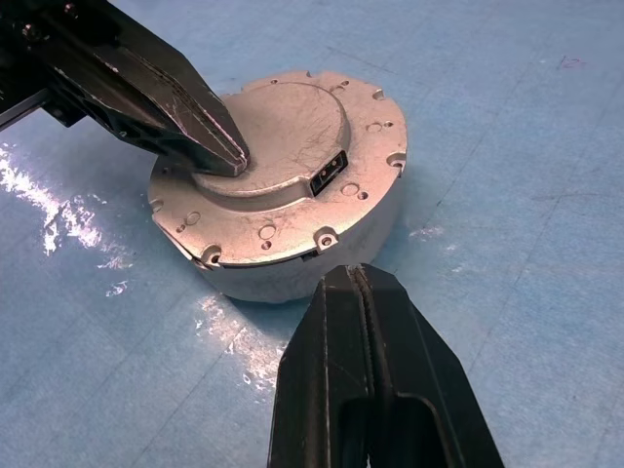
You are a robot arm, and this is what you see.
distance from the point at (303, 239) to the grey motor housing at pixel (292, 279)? 0.015 m
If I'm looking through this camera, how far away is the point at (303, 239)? 0.118 m
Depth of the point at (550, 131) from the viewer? 0.180 m
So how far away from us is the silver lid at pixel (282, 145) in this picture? 0.131 m
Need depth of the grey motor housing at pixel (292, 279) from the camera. 0.125 m
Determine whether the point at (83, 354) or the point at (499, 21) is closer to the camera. The point at (83, 354)
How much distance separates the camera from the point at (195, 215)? 0.133 m
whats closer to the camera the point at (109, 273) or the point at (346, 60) The point at (109, 273)
